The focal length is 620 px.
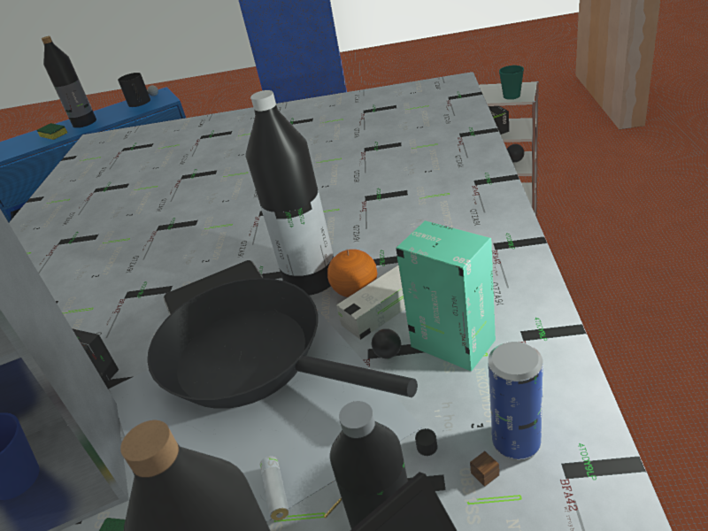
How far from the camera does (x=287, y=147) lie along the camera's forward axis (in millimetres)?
825

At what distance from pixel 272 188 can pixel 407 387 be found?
340 millimetres

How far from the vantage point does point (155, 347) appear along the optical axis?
2.826ft

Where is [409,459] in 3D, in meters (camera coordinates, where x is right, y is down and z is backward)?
(0.062, 0.219, -0.694)

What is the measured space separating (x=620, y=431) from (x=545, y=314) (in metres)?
0.20

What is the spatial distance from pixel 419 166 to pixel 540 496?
744 mm

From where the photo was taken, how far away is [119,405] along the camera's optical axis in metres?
0.84

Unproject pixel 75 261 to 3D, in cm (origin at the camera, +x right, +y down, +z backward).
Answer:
(-52.6, -0.8, -116.4)

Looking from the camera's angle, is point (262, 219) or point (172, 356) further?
point (262, 219)

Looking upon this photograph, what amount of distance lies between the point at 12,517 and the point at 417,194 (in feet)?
2.62

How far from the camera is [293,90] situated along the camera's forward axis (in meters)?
2.80

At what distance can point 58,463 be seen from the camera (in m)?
0.76

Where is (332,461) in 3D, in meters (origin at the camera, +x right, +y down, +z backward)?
(-0.020, 0.179, -0.561)

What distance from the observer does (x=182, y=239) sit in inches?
45.78

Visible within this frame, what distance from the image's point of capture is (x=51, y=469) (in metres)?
0.76

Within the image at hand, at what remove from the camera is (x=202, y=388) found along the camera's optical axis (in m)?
0.83

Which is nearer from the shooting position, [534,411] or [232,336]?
[534,411]

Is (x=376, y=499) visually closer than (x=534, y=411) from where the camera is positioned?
Yes

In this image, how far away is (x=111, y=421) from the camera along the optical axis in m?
0.78

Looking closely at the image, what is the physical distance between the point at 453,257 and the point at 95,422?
17.64 inches

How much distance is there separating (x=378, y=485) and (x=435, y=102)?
1113mm

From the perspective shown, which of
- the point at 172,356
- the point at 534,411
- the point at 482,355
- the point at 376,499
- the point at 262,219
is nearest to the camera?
the point at 376,499

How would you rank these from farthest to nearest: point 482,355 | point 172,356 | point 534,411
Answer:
point 172,356 > point 482,355 > point 534,411
